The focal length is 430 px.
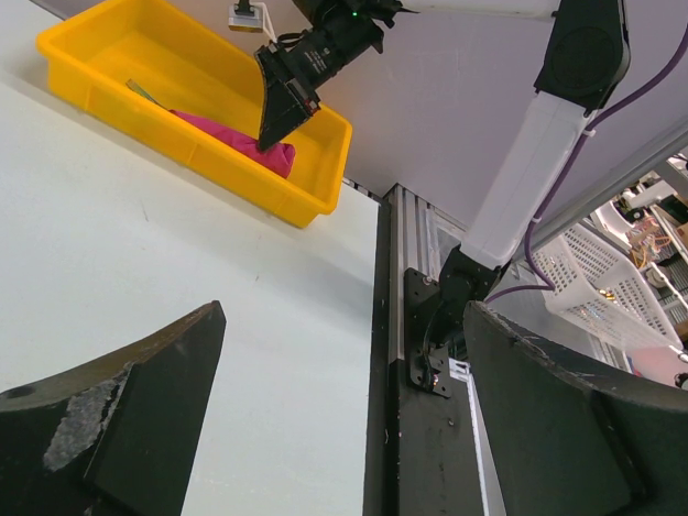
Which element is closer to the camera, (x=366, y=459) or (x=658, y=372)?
(x=366, y=459)

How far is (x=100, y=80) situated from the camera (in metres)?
0.47

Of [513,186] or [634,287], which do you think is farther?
[634,287]

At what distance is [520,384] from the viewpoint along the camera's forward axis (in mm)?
102

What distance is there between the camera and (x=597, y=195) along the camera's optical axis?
77.2 cm

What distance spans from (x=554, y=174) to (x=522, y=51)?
0.30 metres

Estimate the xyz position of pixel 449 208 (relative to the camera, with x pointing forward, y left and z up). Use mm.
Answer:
(853, -210, 98)

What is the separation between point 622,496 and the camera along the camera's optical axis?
67 mm

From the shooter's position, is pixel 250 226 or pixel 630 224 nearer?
pixel 250 226

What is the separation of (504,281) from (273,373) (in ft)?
1.80

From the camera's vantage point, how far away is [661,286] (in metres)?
3.75

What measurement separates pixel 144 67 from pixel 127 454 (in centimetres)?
66.1

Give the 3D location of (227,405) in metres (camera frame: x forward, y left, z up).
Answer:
(0.397, 0.108, -0.137)

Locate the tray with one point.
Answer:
(310, 191)

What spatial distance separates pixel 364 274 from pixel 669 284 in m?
4.19

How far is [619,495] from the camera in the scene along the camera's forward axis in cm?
6.7

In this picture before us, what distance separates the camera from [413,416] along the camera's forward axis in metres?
0.50

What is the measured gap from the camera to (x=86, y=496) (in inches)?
2.91
